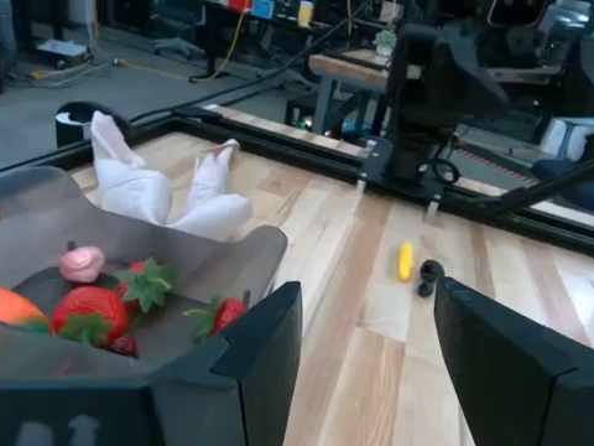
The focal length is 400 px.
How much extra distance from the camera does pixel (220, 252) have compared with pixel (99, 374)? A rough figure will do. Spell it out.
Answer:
Thirteen centimetres.
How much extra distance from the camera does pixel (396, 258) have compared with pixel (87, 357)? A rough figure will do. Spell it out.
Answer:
Twenty-six centimetres.
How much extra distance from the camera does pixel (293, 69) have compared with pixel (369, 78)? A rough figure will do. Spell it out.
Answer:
Two hundred ninety-five centimetres.
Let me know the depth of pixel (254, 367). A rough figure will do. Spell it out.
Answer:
Six centimetres.
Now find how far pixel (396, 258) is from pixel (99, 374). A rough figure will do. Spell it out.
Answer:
Thirty-three centimetres.
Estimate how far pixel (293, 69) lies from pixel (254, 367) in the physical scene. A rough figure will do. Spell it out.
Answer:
Four hundred ninety-one centimetres.
